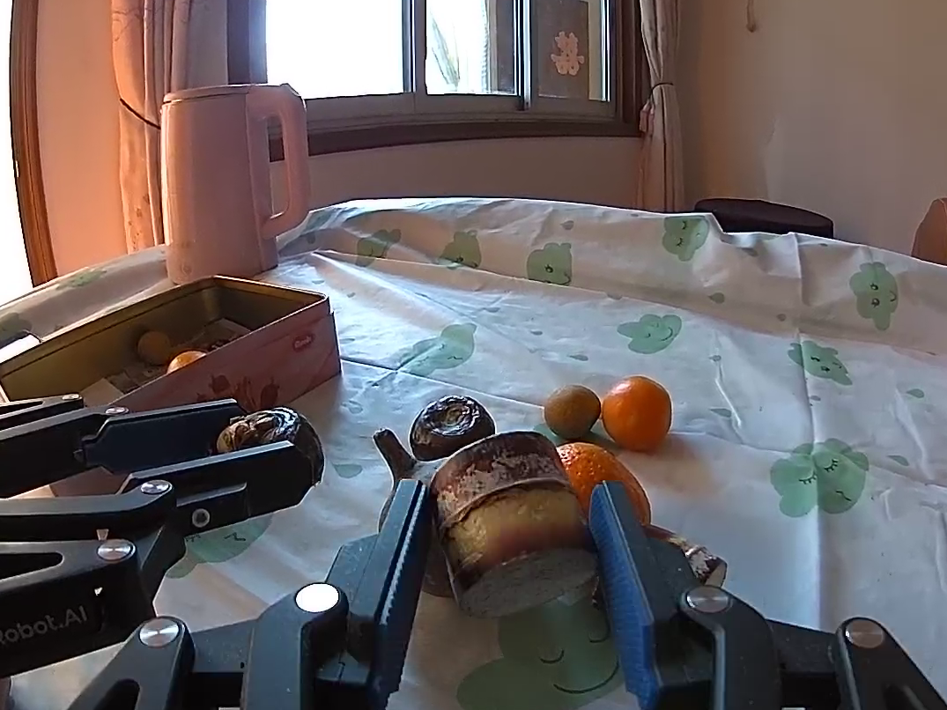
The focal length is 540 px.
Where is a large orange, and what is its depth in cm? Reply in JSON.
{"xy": [639, 405], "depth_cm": 24.1}
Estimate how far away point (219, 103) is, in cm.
45.8
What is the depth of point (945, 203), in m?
1.054
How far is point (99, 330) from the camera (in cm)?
29.6
